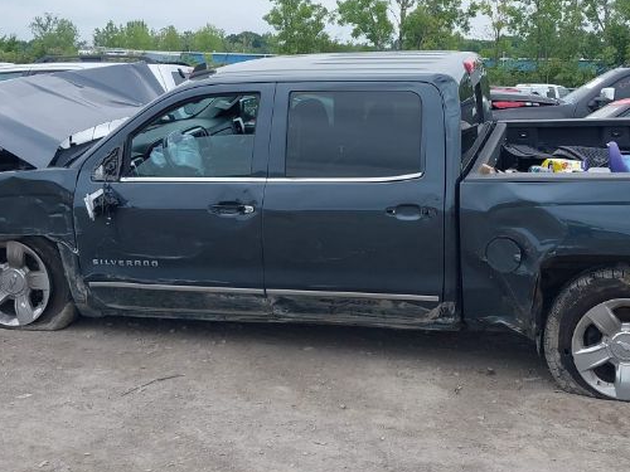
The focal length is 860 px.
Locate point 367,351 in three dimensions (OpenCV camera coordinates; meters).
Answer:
(0.34, 0.74, 5.54)

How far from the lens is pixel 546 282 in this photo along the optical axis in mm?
4871

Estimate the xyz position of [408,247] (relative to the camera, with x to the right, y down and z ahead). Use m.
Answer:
(0.53, 0.06, 4.88)

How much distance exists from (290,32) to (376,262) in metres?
20.5

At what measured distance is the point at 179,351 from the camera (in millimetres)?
5635

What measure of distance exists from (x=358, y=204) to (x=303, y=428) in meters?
1.29

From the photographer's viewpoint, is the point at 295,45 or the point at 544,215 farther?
the point at 295,45

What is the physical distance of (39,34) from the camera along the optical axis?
57.0 meters

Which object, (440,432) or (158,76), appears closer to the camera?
(440,432)

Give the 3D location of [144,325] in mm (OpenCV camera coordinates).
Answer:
(-1188, 622, 6127)

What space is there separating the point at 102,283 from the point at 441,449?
99.9 inches

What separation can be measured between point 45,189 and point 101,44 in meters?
59.2

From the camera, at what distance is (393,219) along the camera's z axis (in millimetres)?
4865

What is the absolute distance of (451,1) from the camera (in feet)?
78.6

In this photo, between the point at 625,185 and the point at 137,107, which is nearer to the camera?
the point at 625,185

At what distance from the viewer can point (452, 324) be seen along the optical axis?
4.99m

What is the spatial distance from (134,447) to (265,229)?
146cm

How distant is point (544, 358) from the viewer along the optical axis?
4942 mm

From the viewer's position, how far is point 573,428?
440 cm

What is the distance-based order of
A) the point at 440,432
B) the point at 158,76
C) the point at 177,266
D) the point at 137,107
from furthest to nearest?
the point at 158,76
the point at 137,107
the point at 177,266
the point at 440,432

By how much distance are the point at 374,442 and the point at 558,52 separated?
2549 cm

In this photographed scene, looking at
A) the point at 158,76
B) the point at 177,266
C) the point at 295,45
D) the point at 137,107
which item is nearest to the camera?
the point at 177,266

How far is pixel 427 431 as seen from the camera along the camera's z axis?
444 centimetres
